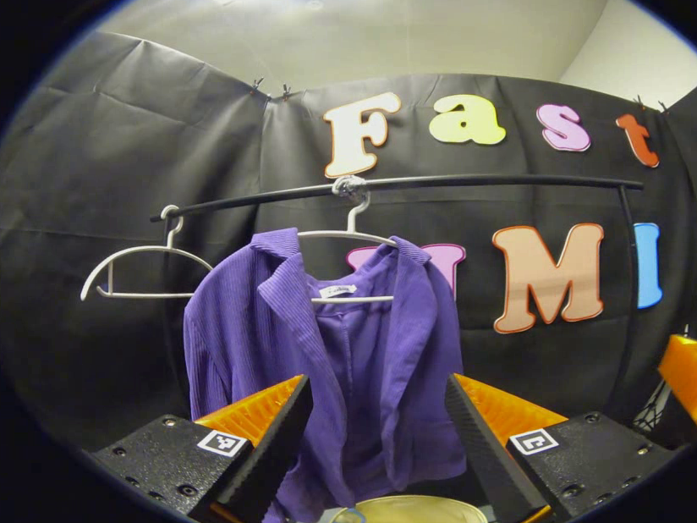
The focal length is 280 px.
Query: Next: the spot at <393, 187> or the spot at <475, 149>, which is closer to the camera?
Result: the spot at <393, 187>
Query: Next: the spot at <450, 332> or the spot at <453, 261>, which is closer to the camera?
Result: the spot at <450, 332>
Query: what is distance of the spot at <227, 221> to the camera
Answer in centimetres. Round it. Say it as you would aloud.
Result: seventy-five centimetres
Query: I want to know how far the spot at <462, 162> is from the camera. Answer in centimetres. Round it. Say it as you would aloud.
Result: sixty-six centimetres
